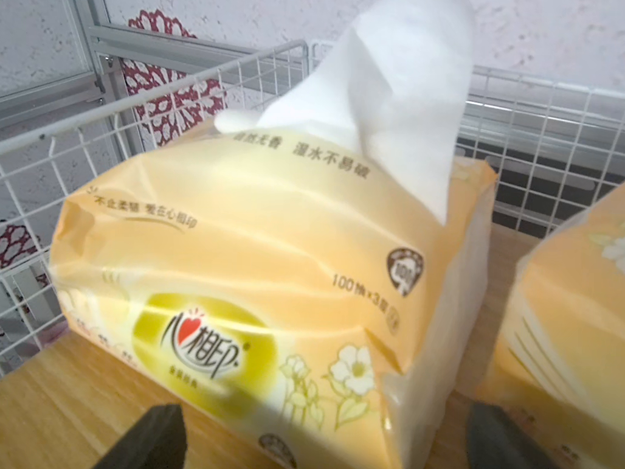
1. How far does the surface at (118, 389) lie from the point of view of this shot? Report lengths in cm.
13.9cm.
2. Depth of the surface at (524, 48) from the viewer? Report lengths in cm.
29.1cm.
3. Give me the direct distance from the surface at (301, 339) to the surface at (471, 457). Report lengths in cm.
4.5cm.
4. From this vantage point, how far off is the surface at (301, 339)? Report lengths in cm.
10.4cm.
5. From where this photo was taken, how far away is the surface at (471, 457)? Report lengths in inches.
3.7in.
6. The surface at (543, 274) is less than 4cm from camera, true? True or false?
False.
